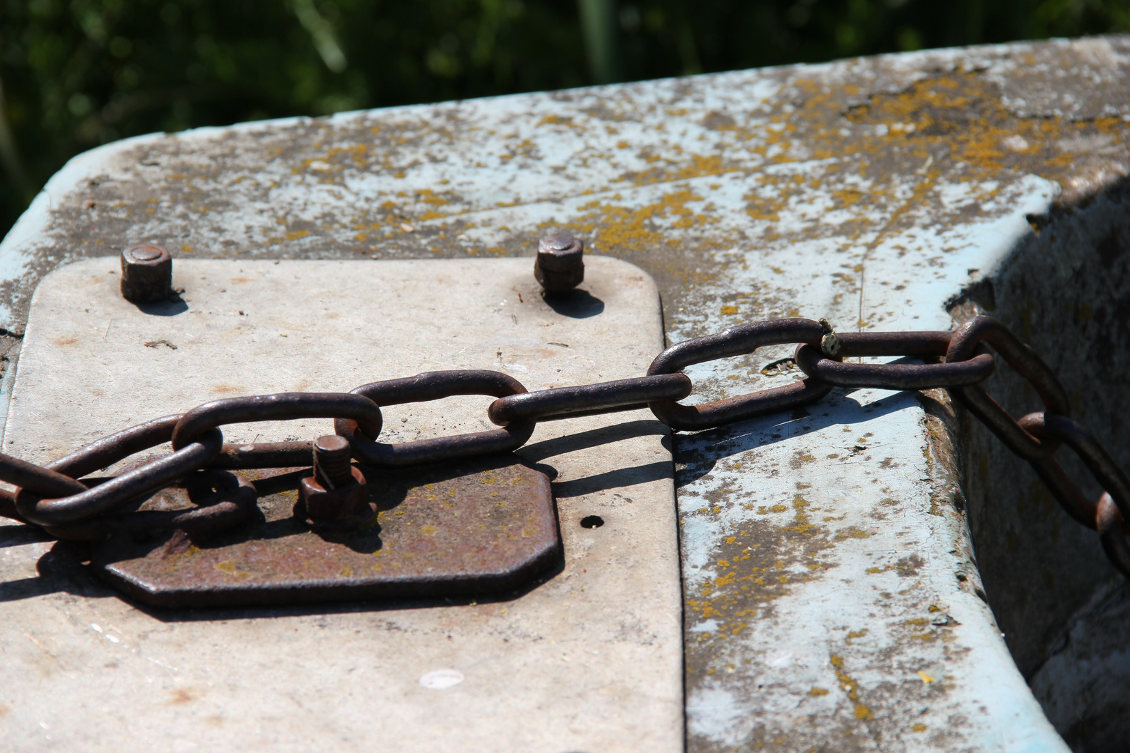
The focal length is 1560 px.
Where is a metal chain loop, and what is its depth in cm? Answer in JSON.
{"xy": [893, 370], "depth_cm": 49.0}
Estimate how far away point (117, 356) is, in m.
0.524
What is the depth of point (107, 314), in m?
0.545
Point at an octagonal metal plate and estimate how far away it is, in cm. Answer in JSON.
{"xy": [364, 560], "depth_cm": 44.6}
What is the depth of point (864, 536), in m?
0.461
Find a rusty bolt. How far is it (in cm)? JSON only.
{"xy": [335, 487], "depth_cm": 45.3}
